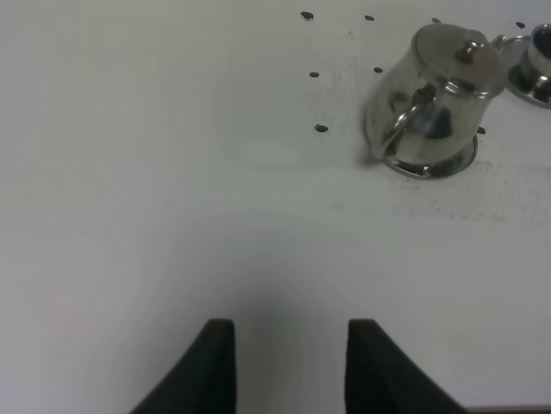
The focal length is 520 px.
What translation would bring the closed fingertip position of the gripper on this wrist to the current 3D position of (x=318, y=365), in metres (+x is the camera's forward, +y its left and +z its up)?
(0.210, -0.022, -0.069)

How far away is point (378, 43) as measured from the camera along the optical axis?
1.679 ft

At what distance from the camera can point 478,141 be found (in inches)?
18.02

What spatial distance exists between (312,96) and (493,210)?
0.18 m

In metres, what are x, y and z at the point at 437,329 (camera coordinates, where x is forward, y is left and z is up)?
(0.359, -0.108, -0.082)

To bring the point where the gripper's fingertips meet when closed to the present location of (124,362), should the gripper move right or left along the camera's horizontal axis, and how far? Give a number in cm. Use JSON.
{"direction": "left", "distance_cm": 9.7}

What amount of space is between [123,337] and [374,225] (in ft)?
0.64

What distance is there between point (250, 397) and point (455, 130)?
235 millimetres

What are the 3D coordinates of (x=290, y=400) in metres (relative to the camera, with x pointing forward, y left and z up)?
(0.319, -0.007, -0.116)

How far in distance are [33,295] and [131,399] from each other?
93mm

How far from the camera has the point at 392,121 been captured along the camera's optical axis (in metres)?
0.39

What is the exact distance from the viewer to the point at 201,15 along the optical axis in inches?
19.66

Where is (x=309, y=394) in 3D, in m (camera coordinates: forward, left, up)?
(0.323, -0.018, -0.113)

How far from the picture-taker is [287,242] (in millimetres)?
379

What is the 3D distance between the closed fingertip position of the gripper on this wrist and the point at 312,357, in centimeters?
22.2

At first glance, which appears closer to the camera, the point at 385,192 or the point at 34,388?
the point at 34,388

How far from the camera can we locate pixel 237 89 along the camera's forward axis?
0.45 m

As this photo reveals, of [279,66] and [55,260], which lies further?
[279,66]

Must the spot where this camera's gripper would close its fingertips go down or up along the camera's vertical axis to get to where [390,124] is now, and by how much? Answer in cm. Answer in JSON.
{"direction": "up", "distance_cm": 9.4}

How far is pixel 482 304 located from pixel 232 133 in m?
0.23

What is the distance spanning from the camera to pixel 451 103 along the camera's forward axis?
1.197ft

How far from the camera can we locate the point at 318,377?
0.33 meters

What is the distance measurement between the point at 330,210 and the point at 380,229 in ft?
0.13

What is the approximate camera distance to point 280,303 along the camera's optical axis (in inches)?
13.91
